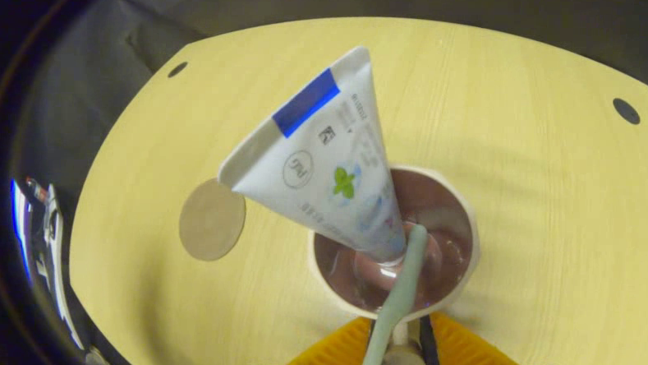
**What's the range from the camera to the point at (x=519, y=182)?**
About 189 mm

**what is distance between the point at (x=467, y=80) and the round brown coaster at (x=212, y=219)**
About 337 mm

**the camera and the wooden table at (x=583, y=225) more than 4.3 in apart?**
Yes

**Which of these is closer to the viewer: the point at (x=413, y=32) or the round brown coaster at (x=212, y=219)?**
The round brown coaster at (x=212, y=219)

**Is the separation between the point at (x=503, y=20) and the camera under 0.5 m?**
Yes

